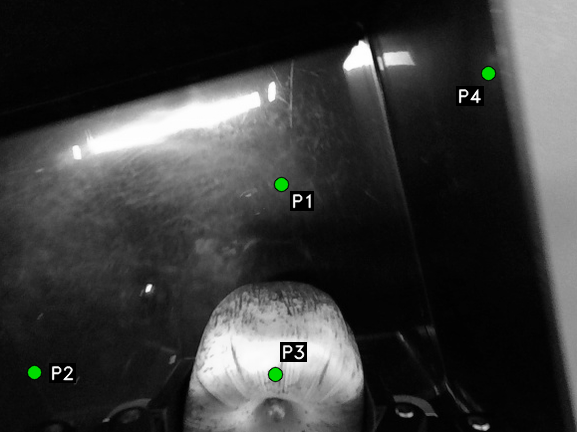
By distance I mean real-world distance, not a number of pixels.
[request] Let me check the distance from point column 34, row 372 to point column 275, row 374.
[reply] around 6.8in
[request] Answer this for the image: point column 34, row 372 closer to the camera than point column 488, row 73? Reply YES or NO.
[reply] NO
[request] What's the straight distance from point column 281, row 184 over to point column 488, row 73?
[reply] around 4.5in
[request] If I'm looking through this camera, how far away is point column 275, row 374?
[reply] around 4.8in
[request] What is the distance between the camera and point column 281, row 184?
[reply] around 8.2in
